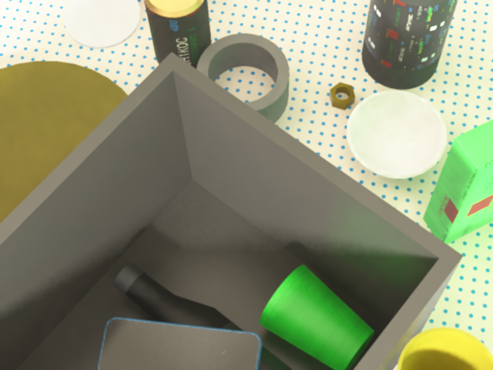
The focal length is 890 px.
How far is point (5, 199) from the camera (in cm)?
95.7
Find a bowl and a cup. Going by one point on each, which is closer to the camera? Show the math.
Bowl: at (397, 134), depth ≈ 97.9 cm
Cup: at (316, 321), depth ≈ 82.5 cm
Compare the depths: 82.5 < 97.9
Closer: cup
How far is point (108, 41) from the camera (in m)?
1.040
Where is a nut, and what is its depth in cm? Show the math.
Location: (342, 89)
Edges: (338, 108), (345, 83)
Size in pixels = sqrt((345 - 338)^2 + (108 - 83)^2) = 26 px
Real size ≈ 2.9 cm
Distance = focal length * real size / size in pixels = 890 * 2.9 / 26 = 99.3 cm
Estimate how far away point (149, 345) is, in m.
0.822
